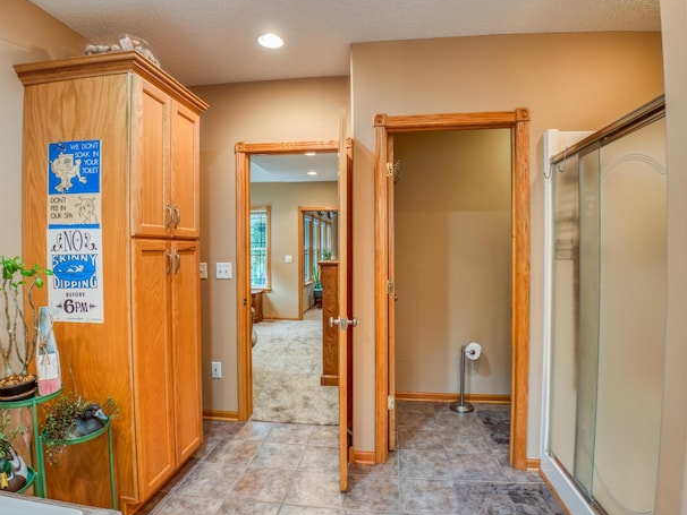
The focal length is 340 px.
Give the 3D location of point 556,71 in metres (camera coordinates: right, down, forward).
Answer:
(1.24, -1.08, 1.98)

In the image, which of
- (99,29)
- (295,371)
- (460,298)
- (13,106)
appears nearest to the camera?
(13,106)

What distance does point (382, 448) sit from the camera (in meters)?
2.09

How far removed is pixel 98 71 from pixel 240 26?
794 millimetres

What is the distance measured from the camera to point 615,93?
6.46 feet

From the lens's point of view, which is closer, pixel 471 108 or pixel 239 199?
pixel 471 108

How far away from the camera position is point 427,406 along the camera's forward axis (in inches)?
113

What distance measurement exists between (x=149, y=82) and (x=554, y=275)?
236cm

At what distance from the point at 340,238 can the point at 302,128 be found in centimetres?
119

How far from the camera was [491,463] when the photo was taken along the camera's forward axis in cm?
209

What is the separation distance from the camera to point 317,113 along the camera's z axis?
8.27 feet

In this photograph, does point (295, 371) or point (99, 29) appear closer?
point (99, 29)

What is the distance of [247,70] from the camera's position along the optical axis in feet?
7.85

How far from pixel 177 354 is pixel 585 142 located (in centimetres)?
239

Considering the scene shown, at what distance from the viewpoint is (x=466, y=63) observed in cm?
203

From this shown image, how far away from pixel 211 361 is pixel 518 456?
85.3 inches

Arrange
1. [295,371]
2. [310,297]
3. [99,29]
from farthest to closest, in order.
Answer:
1. [310,297]
2. [295,371]
3. [99,29]

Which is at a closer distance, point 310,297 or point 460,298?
point 460,298

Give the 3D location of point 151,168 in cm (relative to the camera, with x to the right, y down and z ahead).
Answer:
(-94, -44, 167)

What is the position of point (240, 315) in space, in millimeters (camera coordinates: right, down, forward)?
(-776, 437, 2580)

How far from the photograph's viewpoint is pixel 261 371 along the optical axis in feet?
12.3

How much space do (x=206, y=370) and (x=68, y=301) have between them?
1252 mm

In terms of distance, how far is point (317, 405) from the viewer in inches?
114
